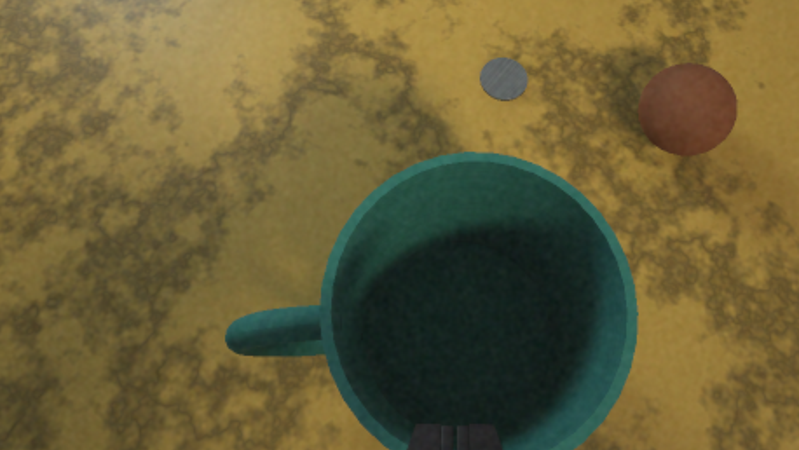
The gap between the jaw tips and the mug @ (470, 309) is about 14.6 cm.
The Euclidean distance from the gripper fingertips to the ball @ (688, 109) is 19.5 cm.
In the wrist camera image, the vertical offset of pixel (154, 4) from the gripper's pointing line is 1.5 cm up.
Measured sideways from the fingers, the position of the coin @ (503, 79) is 2.4 cm right.
The along-axis distance from the fingertips to the coin @ (503, 79) works out to 21.3 cm.
